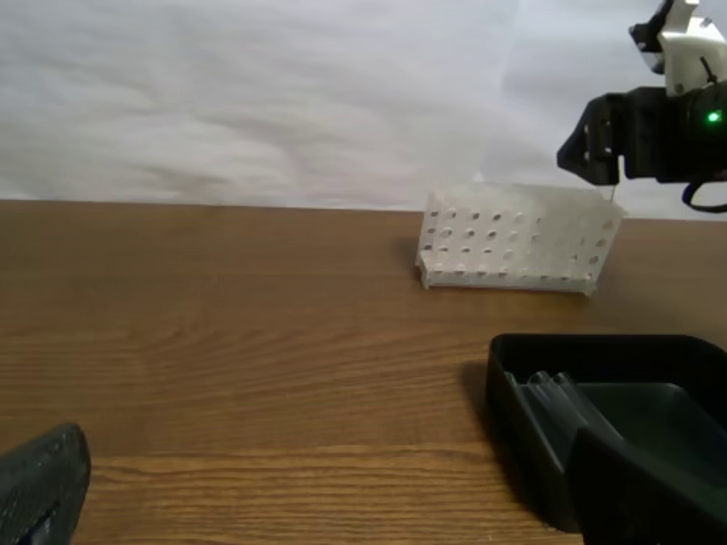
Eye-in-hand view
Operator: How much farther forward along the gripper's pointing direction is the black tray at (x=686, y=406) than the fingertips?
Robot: 22.1 centimetres
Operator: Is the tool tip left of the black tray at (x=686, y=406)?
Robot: Yes
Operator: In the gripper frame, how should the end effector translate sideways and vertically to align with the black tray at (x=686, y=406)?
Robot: Right by 26.7 centimetres, then down by 17.8 centimetres
